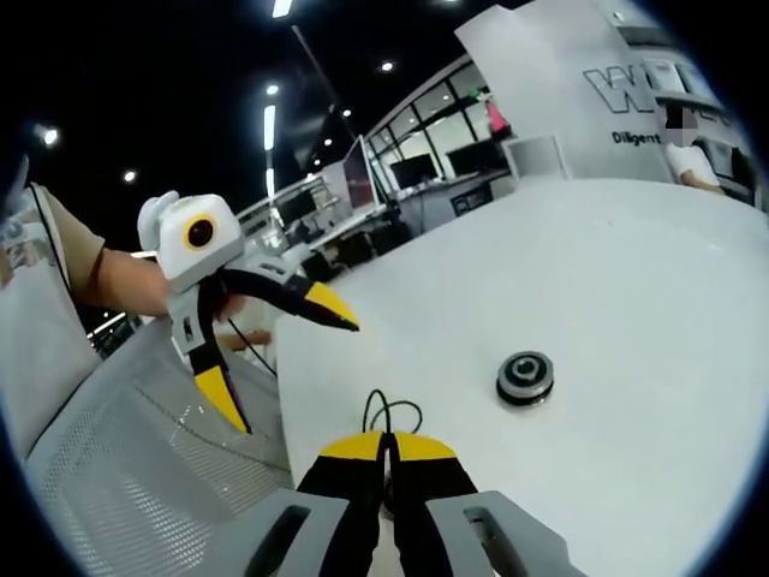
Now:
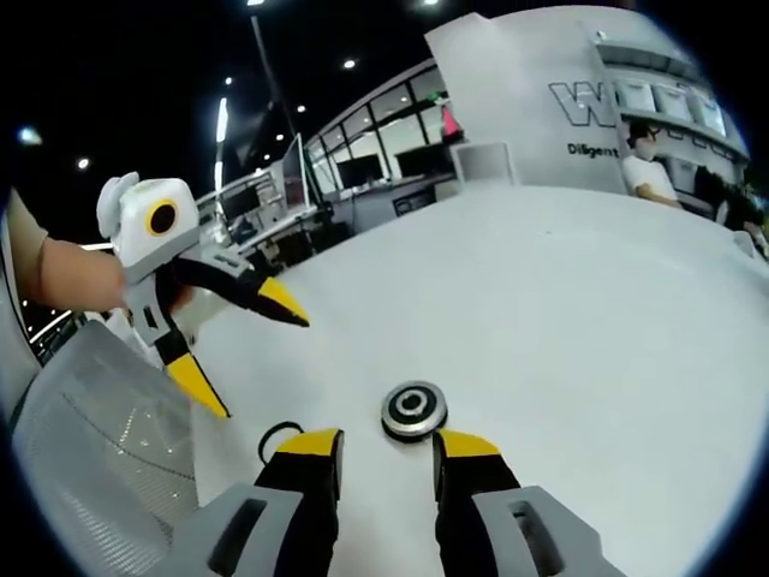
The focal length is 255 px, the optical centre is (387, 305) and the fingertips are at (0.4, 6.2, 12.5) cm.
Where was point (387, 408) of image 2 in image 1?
[503, 373]
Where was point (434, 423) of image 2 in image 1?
[543, 387]
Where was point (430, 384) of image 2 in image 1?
[539, 353]
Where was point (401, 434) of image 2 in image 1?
[517, 396]
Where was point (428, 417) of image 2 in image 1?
[539, 382]
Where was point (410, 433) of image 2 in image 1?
[525, 394]
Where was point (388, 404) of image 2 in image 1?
[504, 370]
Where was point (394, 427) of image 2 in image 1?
[511, 390]
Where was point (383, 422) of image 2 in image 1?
[499, 386]
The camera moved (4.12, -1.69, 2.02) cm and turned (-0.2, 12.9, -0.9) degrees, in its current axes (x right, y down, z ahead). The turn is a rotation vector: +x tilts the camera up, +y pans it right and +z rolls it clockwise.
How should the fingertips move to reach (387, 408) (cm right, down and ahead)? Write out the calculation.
Match in image 1: (503, 373)
Lens distortion: too large to triangulate
Depth ≈ 15.4 cm
Right of the camera ≈ 0.0 cm
Down from the camera ≈ 6.6 cm
From the fingertips = (right, down, depth) - fingertips = (0.0, 6.6, 15.4) - (0.4, 6.2, 12.5) = (-0.4, 0.4, 2.9) cm
Would closing now pinch that exact spot? no
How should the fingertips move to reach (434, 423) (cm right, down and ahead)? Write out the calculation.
Match in image 1: (543, 387)
Lens distortion: significant, but it mostly cancels in the depth
Without the rotation = (543, 387) rotated by (0.2, -12.9, 0.9) degrees = (471, 380)
Shift in y = 380 - 423 = -43 px
Pixels from centre = 380 - 305 = 75 px
Depth = (focal length × move down - pixels from centre × move ahead) / shift = (255 × (-1.69) - 75 × 2.02) / (-43) = (-430.95 - 151.5) / (-43) = -582.45 / (-43) = 13.5 cm
Right of the camera ≈ 2.7 cm
Down from the camera ≈ 6.8 cm
From the fingertips = (right, down, depth) - fingertips = (2.7, 6.8, 13.5) - (0.4, 6.2, 12.5) = (2.3, 0.6, 1.0) cm
Would closing now pinch that exact spot? maybe
